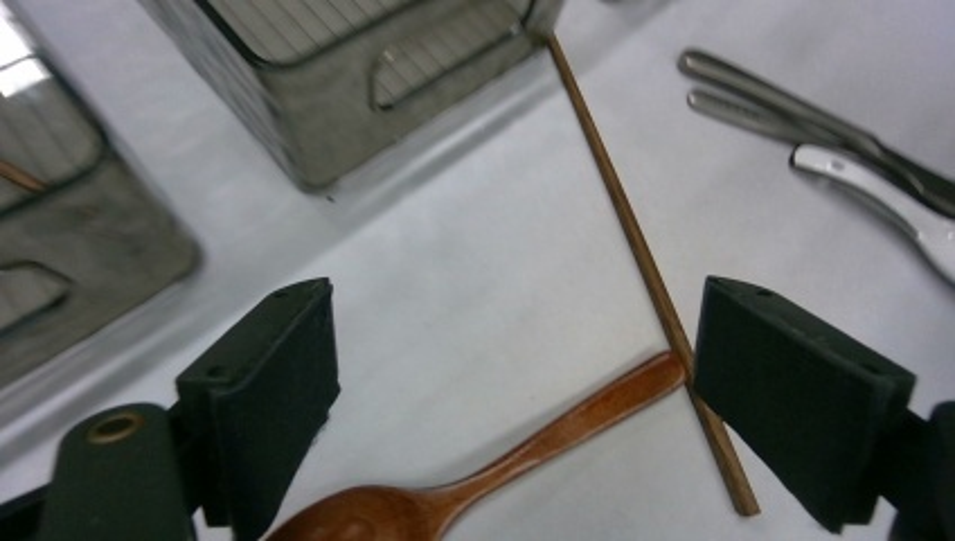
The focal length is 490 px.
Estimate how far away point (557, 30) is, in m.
0.260
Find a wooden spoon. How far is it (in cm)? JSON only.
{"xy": [366, 512], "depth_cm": 15.7}
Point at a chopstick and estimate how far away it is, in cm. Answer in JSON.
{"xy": [730, 460], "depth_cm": 19.4}
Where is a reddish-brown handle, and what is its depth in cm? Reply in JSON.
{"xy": [658, 377], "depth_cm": 19.8}
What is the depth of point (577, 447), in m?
0.190
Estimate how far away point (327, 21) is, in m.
0.235
